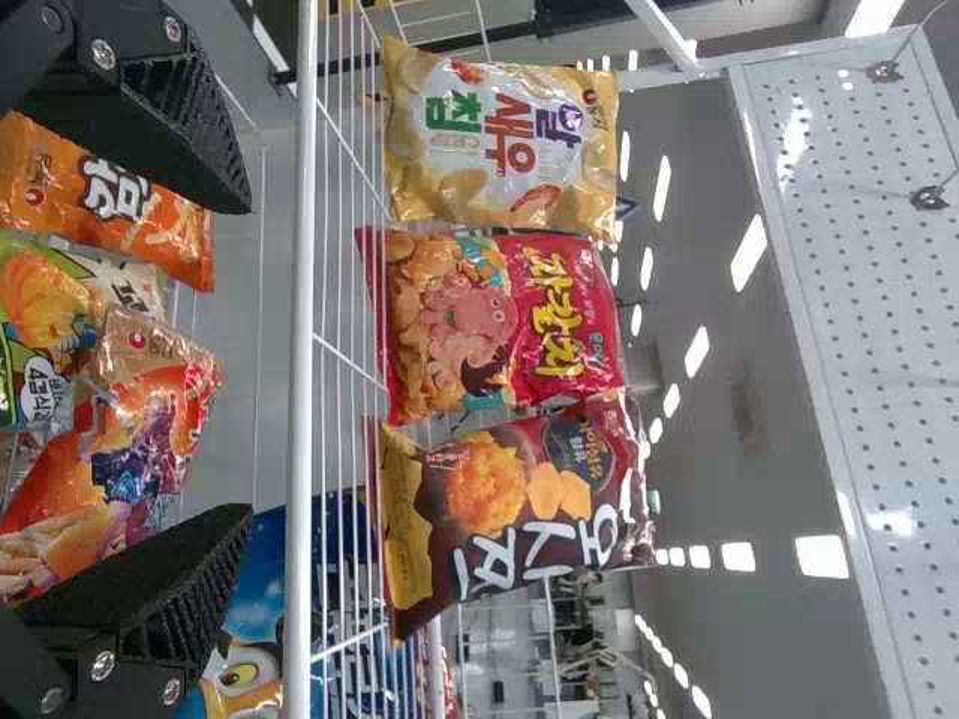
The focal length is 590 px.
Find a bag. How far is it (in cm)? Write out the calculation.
Position in the image: (495, 146)
Edge pixels: (387, 128), (616, 153)
Apparent size = √((616 - 387)² + (153 - 128)²) = 230 px
Actual size ≈ 22.5 cm
Depth = focal length × actual size / apparent size = 590 × 22.5 / 230 = 57.7 cm
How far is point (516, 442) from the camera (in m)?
0.45
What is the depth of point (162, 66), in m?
0.11
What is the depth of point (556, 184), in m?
0.55
